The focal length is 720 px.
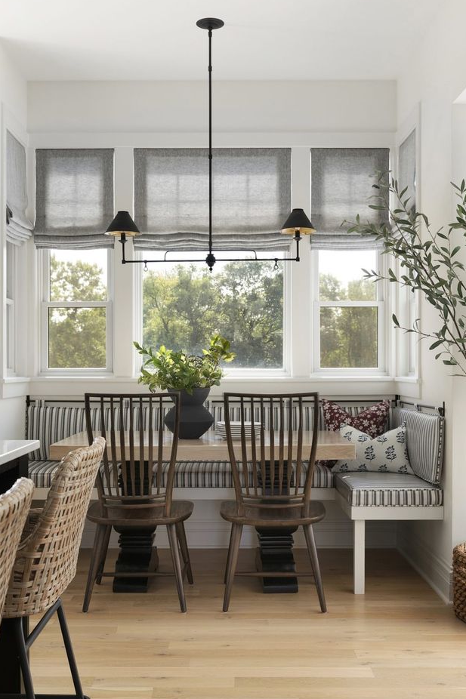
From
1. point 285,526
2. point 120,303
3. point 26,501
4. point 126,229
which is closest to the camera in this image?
point 26,501

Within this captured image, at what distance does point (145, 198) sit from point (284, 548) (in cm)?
245

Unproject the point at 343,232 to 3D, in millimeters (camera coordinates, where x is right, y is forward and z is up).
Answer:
(727, 4789, 768)

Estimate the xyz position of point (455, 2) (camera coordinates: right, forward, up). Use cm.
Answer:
(110, 362, 171)

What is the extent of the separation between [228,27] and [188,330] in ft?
6.11

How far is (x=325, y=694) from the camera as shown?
8.24 ft

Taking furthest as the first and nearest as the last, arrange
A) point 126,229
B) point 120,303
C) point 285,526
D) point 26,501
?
1. point 120,303
2. point 126,229
3. point 285,526
4. point 26,501

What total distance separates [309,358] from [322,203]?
1033 mm

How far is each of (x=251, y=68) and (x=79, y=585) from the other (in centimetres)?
328

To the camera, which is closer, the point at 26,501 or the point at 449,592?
the point at 26,501

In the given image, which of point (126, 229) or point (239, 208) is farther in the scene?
point (239, 208)

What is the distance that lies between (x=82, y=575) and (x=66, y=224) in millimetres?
2253

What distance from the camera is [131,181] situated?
4.81 m

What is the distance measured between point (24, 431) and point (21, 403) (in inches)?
7.4

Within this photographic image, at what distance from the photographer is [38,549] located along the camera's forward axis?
171cm

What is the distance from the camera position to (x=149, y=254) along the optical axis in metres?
4.85

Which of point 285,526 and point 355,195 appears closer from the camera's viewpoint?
point 285,526

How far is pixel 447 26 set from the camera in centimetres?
375

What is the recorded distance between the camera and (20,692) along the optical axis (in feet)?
7.75

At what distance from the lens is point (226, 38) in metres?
4.20

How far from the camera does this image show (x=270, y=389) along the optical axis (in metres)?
4.73

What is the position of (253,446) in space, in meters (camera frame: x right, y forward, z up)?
(0.09, 3.26, -0.44)

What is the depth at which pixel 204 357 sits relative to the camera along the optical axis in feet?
12.8
